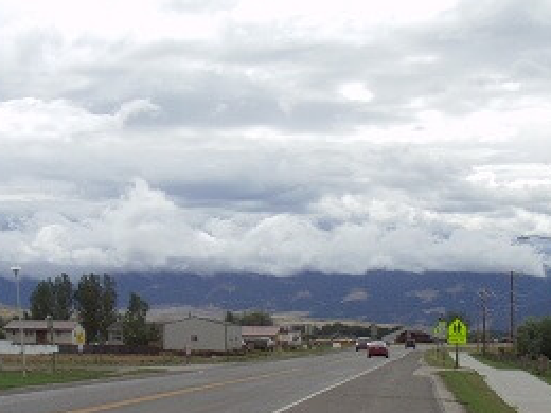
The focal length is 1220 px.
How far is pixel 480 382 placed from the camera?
168ft

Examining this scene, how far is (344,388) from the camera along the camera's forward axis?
42.1 m

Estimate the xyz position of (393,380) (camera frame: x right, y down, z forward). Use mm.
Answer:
(4986, 7384, 51523)

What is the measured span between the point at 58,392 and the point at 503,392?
621 inches

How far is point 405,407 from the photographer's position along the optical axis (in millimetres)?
31939

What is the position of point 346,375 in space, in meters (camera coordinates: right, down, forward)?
(3.28, 7.85, 56.05)

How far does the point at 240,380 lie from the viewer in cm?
5006

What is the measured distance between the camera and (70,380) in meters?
50.7

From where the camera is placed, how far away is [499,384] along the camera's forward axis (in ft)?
167

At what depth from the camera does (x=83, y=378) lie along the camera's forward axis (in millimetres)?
53539

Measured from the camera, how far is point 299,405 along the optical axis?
3124 cm

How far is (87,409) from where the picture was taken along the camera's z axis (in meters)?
27.9

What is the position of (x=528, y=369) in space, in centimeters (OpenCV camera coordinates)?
(1560, 1010, 7536)
